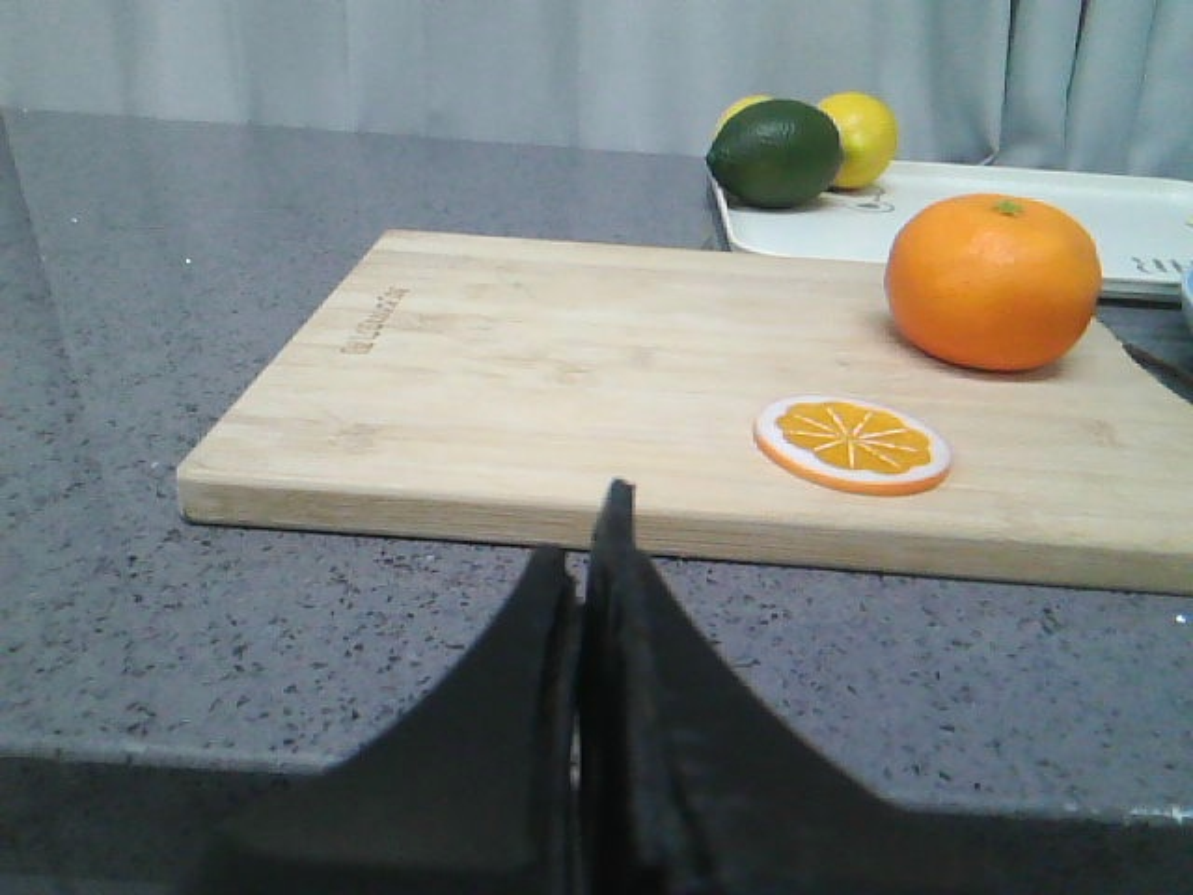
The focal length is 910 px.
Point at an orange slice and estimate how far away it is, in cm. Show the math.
Position in the image: (854, 446)
Opposite edges: (755, 425), (948, 464)
Size in the image = sqrt((948 - 755)^2 + (464 - 425)^2) = 197 px
Physical size ≈ 5.8 cm
Distance from the camera = focal length * physical size / size in the image = 910 * 5.8 / 197 = 26.8 cm
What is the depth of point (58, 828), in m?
0.19
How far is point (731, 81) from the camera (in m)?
0.74
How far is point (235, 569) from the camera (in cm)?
24.2
